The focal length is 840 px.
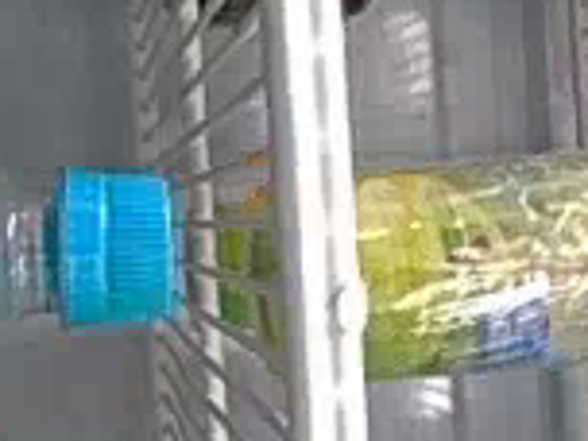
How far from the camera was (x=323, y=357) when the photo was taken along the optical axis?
0.554 feet

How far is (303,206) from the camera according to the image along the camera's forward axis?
0.17 metres

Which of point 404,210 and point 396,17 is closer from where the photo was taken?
point 404,210

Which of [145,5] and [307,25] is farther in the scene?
[145,5]

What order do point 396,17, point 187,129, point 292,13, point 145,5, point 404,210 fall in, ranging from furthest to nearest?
point 396,17 > point 145,5 > point 187,129 > point 404,210 > point 292,13

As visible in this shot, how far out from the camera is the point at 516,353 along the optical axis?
8.76 inches

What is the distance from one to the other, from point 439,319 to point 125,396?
1.124ft

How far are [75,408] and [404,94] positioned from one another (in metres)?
0.29

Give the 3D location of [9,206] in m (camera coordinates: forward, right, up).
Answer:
(0.164, -0.058, 0.003)

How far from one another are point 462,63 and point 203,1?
26.4 cm

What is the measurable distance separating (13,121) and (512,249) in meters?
0.36

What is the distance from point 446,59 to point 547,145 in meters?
0.09

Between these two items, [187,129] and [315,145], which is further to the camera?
[187,129]

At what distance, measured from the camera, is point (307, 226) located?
16.8 centimetres

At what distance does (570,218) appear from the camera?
0.720ft

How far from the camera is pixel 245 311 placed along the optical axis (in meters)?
0.34

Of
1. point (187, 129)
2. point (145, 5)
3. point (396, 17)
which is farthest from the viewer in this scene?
point (396, 17)

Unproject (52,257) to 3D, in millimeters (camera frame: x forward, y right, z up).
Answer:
(171, -51, -8)

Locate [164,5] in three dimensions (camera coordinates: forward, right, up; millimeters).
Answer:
(390, -61, 100)

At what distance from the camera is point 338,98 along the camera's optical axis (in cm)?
17.1

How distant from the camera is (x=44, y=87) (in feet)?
1.63

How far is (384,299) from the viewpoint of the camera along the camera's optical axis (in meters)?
0.20

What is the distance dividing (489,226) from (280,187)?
66 mm
